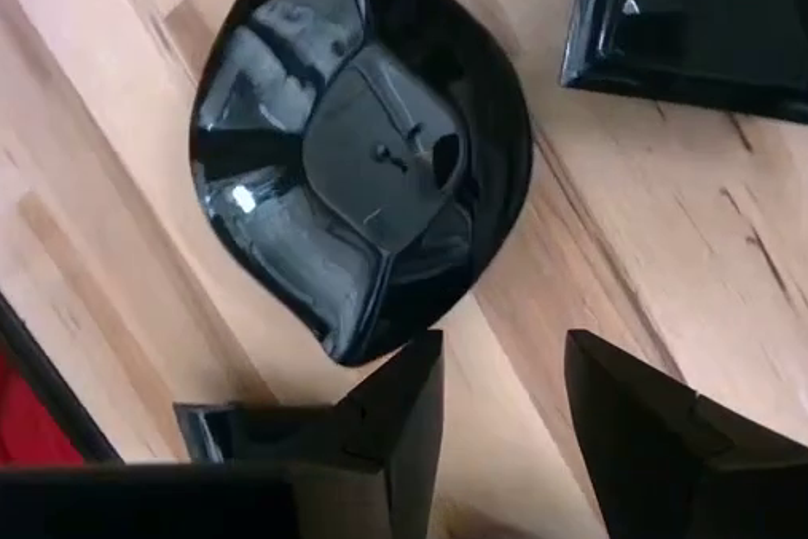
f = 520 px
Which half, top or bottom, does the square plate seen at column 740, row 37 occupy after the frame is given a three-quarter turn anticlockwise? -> Bottom
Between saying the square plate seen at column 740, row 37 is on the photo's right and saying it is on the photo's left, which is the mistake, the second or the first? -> The second
